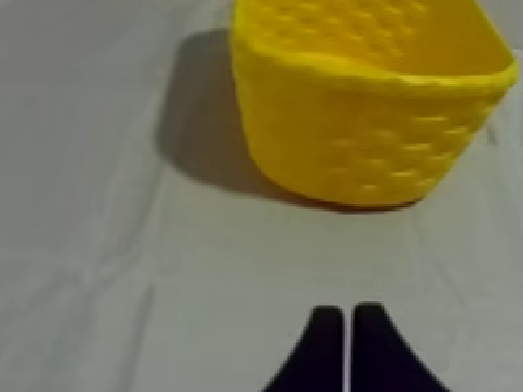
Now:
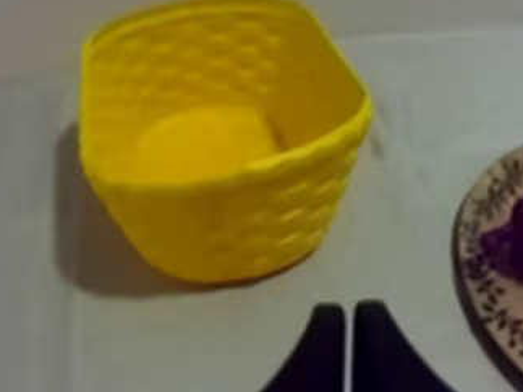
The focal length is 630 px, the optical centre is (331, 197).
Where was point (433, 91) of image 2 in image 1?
out of view
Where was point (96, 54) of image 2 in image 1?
out of view
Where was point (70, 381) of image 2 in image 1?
[139, 247]
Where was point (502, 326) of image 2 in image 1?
out of view
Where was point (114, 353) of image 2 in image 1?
[193, 235]
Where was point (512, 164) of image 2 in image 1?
out of view
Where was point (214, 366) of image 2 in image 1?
[294, 275]
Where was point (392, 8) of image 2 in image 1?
out of view
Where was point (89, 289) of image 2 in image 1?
[183, 172]
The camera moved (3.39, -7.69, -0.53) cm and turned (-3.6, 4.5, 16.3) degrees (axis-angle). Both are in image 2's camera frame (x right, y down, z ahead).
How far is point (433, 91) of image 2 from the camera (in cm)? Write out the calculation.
Match in image 1: out of view, so can't triangulate
Depth by eye ≈ 62.8 cm
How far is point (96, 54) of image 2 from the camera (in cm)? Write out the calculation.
Match in image 1: out of view, so can't triangulate
Depth by eye ≈ 47.4 cm
